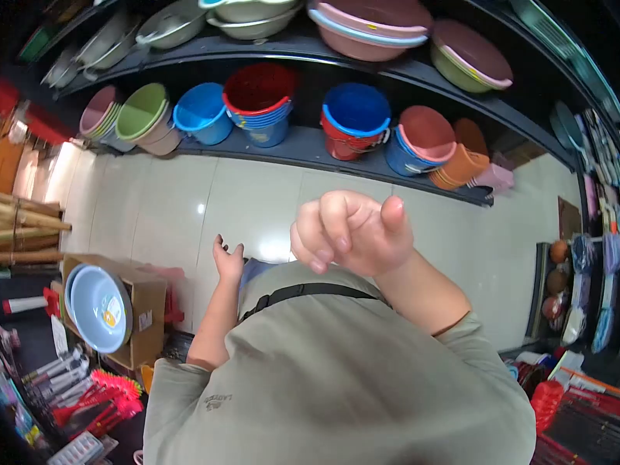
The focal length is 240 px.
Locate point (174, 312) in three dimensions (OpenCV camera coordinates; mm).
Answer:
(-917, 527, 1352)

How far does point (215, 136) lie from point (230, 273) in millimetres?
1230

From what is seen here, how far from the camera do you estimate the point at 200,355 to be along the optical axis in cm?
38.4

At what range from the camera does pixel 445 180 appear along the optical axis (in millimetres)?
1384

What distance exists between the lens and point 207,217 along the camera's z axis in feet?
5.020

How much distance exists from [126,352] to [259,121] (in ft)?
3.894

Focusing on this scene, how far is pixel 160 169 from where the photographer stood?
1440 millimetres

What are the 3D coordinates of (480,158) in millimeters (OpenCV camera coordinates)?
(1043, -464, 1151)

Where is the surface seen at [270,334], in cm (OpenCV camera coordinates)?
(-5.3, 13.4, 29.1)

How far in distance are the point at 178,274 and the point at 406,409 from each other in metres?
1.481

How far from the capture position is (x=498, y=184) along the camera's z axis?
4.253 feet

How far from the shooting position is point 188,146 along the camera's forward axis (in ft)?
4.710

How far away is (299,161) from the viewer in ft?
4.860

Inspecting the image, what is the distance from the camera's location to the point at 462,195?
1574mm

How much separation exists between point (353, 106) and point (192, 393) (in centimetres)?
140.5

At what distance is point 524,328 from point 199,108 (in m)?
3.285

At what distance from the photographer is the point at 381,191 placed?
5.253 feet
